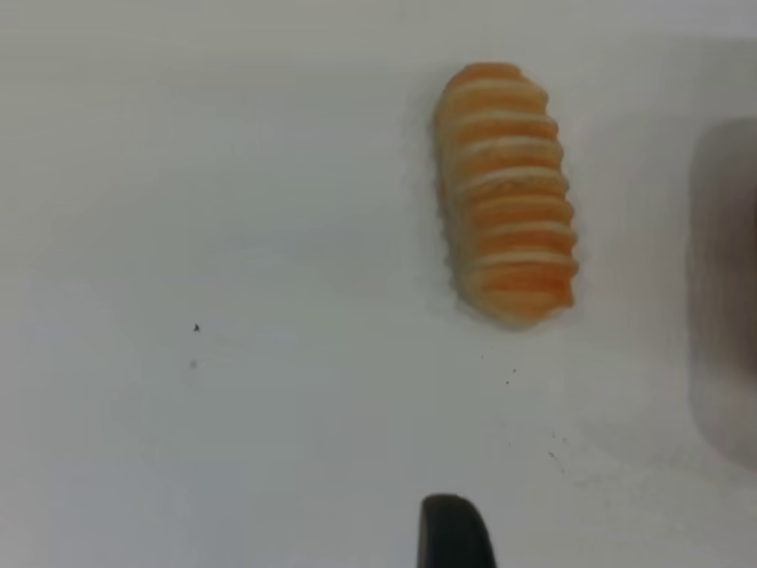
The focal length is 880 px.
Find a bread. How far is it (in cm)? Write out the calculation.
Location: (505, 191)
Edges: (441, 204), (567, 183)
Size in pixels = √((567 - 441)² + (204 - 183)²) = 128 px
Physical size ≈ 6.5 cm
Depth = focal length · physical size / size in pixels = 880 · 6.5 / 128 = 44.7 cm
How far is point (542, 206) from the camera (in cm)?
44.6
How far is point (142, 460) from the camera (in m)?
0.444
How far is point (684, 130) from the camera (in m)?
0.507
